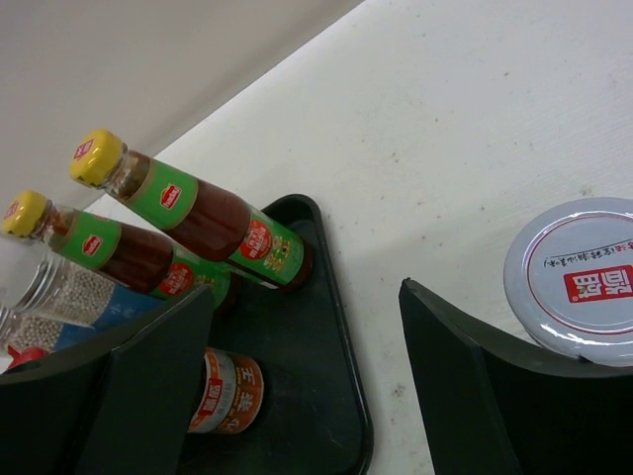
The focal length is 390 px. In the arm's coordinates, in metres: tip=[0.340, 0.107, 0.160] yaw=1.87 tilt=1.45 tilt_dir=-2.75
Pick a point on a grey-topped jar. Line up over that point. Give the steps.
Grey-topped jar: pixel (568, 269)
Spot straight below the gripper: (439, 363)
Gap right in the picture ~ 0.084 m
Gap up in the picture ~ 0.002 m
Picture right, in the arm's axes = (cos(yaw), sin(yaw)) = (cos(1.87), sin(1.87)) = (-0.295, 0.956)
Picture up, in the arm's axes = (-sin(yaw), cos(yaw)) = (-0.956, -0.295)
Move = gap right * picture right + gap up * picture up = 0.084 * (-0.295, 0.956) + 0.002 * (-0.956, -0.295) = (-0.027, 0.080) m
Goal = tip + move = (0.340, 0.107) + (-0.027, 0.080) = (0.313, 0.187) m
Distance to move = sqrt((-0.027)**2 + 0.080**2) = 0.084 m
Lined up before moving (within 0.02 m)? 0.084 >= 0.02, so no
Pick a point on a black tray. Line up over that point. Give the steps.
Black tray: pixel (311, 427)
Spot straight below the gripper: (439, 363)
Gap right in the picture ~ -0.102 m
Gap up in the picture ~ -0.031 m
Picture right, in the arm's axes = (cos(yaw), sin(yaw)) = (cos(1.87), sin(1.87)) = (-0.295, 0.956)
Picture up, in the arm's axes = (-sin(yaw), cos(yaw)) = (-0.956, -0.295)
Move = gap right * picture right + gap up * picture up = -0.102 * (-0.295, 0.956) + (-0.031) * (-0.956, -0.295) = (0.060, -0.088) m
Goal = tip + move = (0.340, 0.107) + (0.060, -0.088) = (0.400, 0.019) m
Distance to move = sqrt(0.060**2 + (-0.088)**2) = 0.107 m
Lined up before moving (within 0.02 m)? 0.107 >= 0.02, so no
